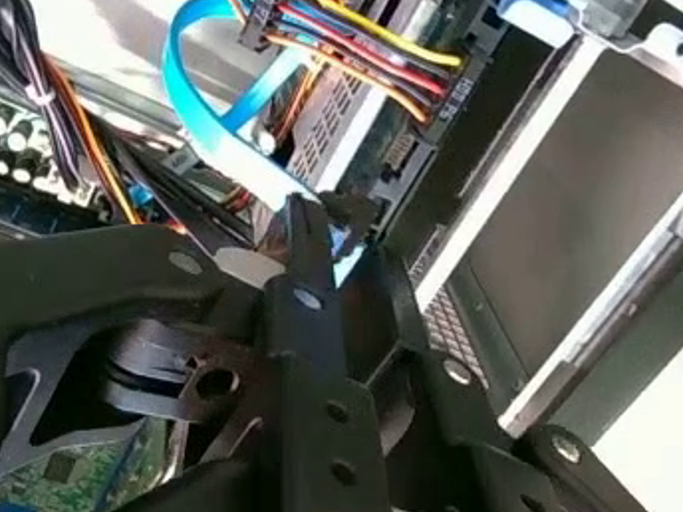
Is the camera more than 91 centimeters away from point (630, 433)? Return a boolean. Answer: False
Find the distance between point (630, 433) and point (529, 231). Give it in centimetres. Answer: 22.5 centimeters.
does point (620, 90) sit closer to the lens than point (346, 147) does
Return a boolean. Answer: False
